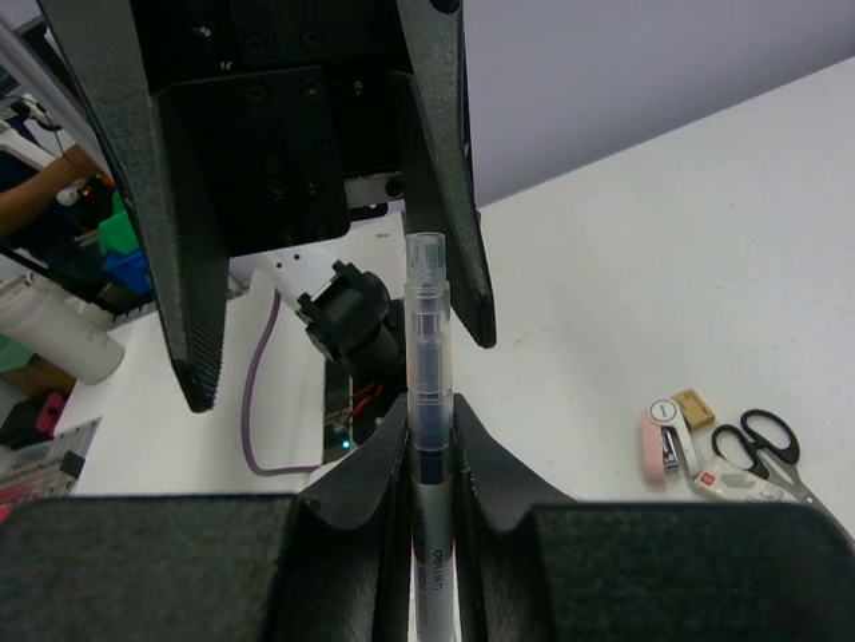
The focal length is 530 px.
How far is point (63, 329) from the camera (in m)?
0.773
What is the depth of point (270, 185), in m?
0.156
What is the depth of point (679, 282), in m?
0.548
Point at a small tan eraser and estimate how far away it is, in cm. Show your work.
Location: (692, 405)
Endpoints: (685, 389), (703, 426)
Size in pixels = √((703 − 685)² + (426 − 389)²) = 41 px
Real size ≈ 3.5 cm
Depth = focal length × real size ÷ size in pixels = 530 × 3.5 ÷ 41 = 45.2 cm
